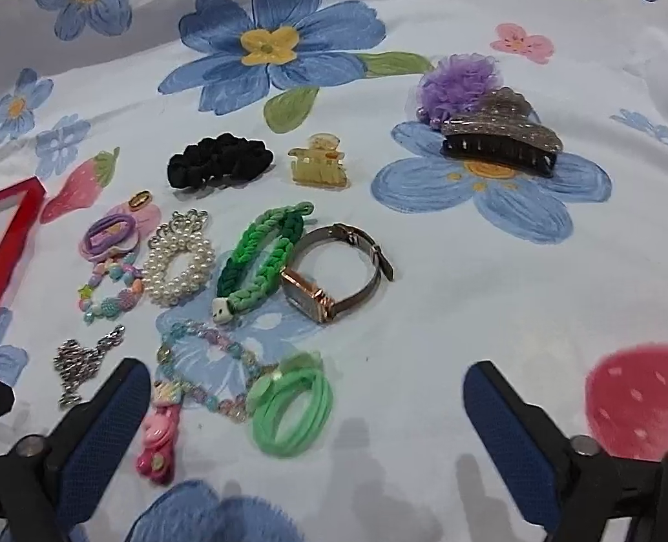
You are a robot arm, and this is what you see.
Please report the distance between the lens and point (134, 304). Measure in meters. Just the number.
0.251
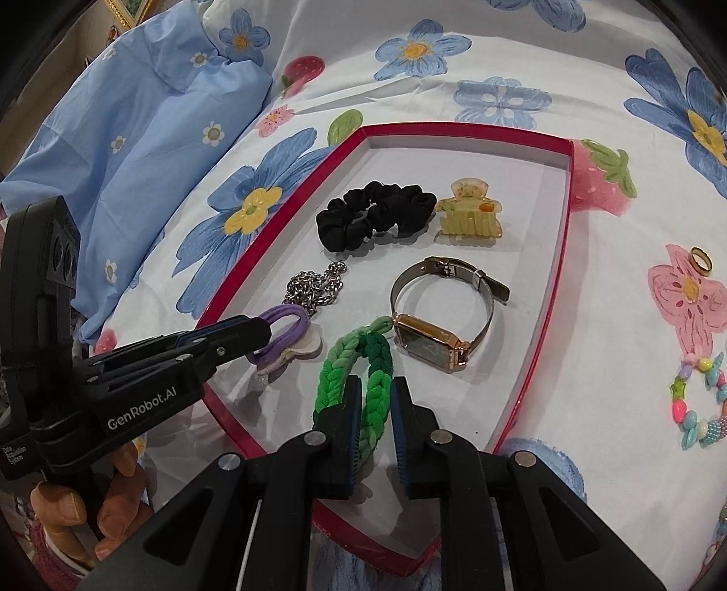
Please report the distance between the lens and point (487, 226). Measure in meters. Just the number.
0.153
